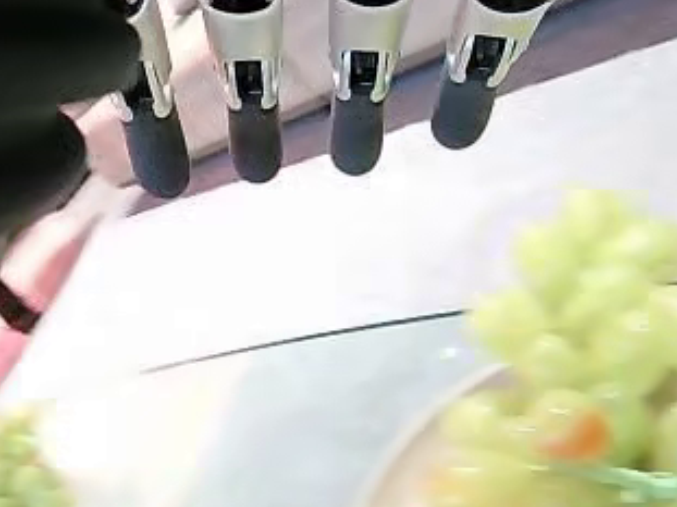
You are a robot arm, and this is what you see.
Q1. At what distance from the camera does pixel (451, 475) appear? (in centimeters) Return JSON.
A1. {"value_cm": 20.1}

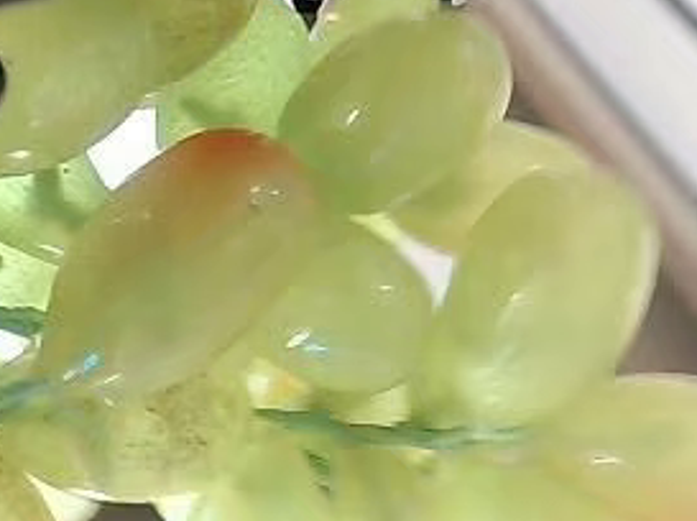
Q2. At what distance from the camera does pixel (256, 141) appear? (in centimeters) Return JSON.
A2. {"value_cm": 10.1}

